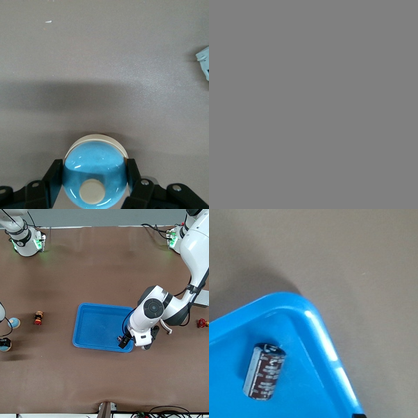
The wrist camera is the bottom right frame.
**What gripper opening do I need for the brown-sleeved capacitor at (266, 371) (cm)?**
Roughly 2.7 cm.

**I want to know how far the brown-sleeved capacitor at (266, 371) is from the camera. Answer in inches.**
Maybe 9.2 in.

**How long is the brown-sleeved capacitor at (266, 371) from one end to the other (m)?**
My estimate is 0.051 m.

